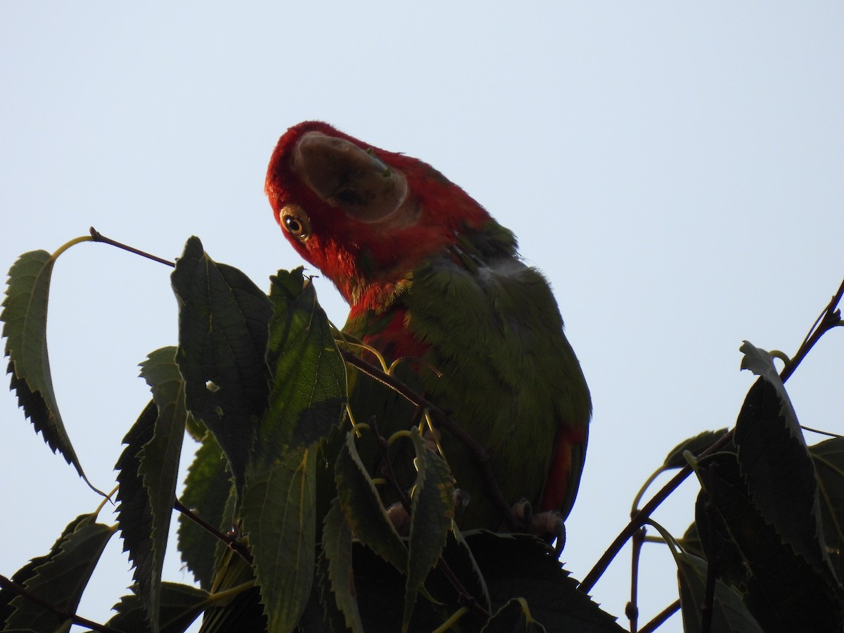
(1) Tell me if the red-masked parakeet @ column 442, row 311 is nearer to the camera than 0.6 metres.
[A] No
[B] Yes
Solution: B
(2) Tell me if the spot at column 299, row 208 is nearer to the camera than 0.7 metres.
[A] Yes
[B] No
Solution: A
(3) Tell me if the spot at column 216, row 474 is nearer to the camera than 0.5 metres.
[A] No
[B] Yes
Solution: B
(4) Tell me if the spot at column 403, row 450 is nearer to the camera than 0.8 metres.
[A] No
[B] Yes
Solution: B
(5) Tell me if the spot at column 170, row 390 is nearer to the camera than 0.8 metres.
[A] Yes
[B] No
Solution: A
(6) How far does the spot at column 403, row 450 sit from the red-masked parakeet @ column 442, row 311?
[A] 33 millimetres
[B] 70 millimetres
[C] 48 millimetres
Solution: C
